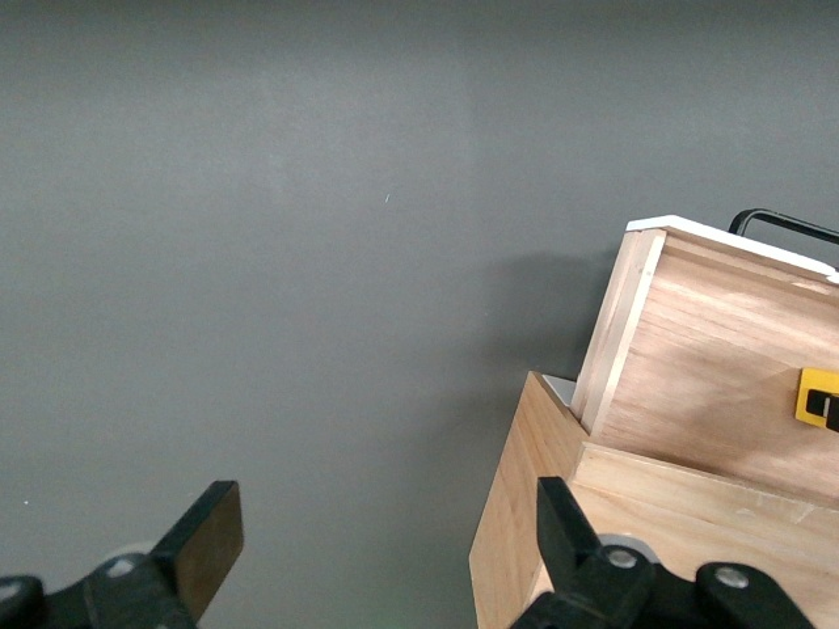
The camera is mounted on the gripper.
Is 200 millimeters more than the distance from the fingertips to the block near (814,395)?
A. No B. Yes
A
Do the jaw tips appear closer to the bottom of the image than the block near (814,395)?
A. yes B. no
A
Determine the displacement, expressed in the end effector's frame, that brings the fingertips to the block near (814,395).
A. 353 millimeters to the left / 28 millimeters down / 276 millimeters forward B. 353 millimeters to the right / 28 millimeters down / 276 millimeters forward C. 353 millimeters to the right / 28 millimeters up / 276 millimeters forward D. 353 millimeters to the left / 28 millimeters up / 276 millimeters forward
B
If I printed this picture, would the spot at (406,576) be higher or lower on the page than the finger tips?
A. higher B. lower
B
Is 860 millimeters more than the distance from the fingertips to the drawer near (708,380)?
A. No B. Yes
B
